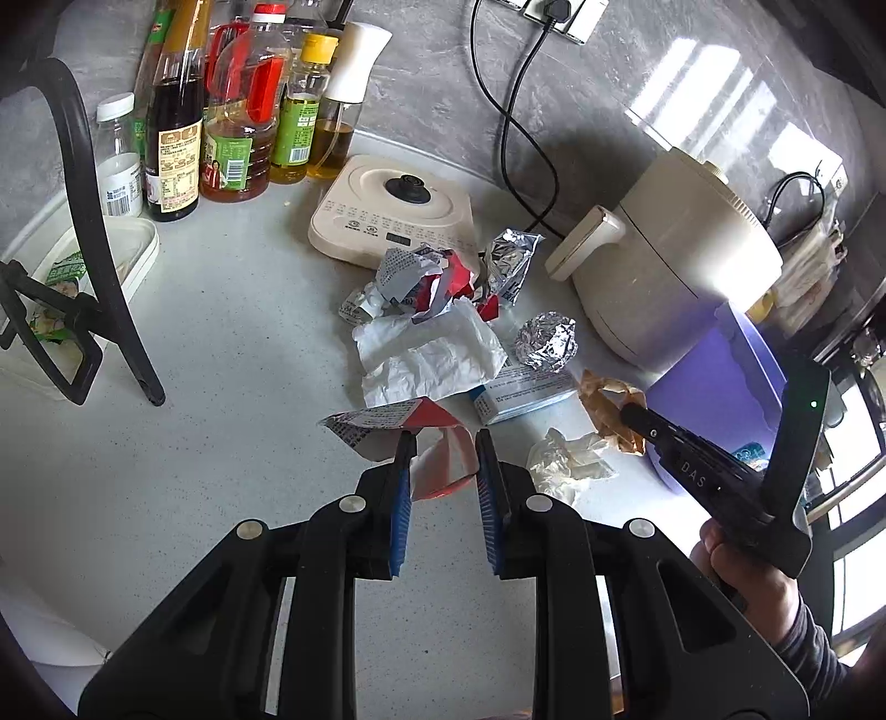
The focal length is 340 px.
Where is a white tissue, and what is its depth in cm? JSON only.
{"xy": [450, 353], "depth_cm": 24.4}
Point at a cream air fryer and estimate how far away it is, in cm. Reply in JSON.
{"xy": [681, 248], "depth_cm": 28.6}
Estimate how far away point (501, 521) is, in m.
0.07
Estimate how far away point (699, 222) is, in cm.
26.2
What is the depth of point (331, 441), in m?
0.20
